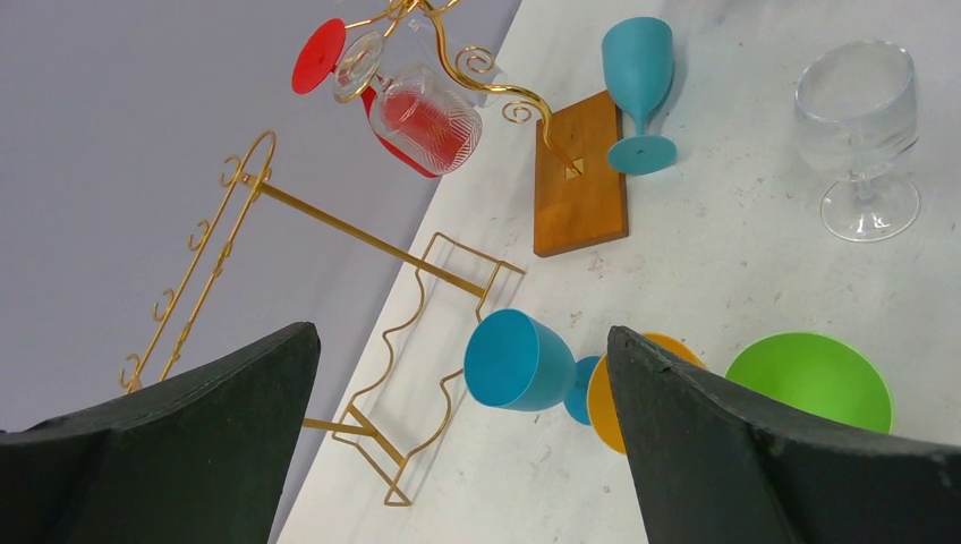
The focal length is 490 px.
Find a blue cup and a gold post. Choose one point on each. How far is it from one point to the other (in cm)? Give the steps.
Blue cup: at (518, 359), depth: about 47.1 cm
Gold post: at (265, 187), depth: about 45.9 cm
Difference across the image: about 28.9 cm
Depth difference = 47.1 - 45.9 = 1.2 cm
Straight-line distance = sqrt(difference across the image^2 + depth difference^2) = sqrt(28.9^2 + 1.2^2) = 28.9 cm
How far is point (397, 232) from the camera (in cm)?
81.3
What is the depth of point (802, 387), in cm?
28.3
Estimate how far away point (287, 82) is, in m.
0.637
